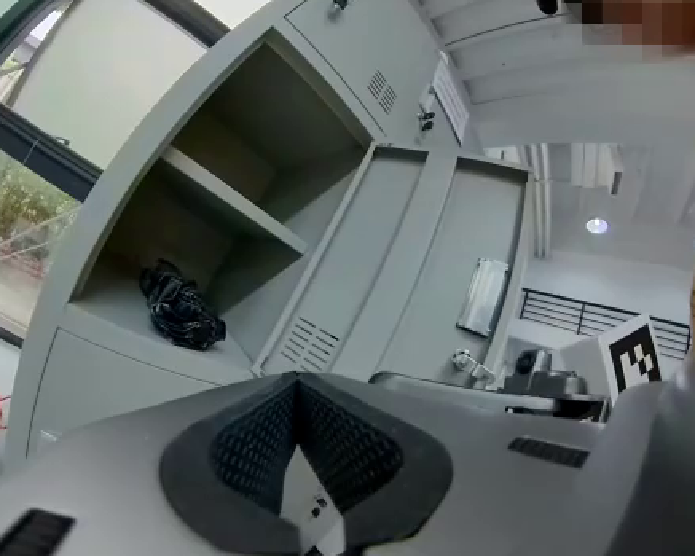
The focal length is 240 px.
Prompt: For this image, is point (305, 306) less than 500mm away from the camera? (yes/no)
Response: Yes

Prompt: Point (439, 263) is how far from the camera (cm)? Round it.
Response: About 31cm

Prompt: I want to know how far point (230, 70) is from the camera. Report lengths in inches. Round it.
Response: About 8in

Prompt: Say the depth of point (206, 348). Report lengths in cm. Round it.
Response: About 28cm

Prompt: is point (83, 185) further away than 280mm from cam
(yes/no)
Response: Yes

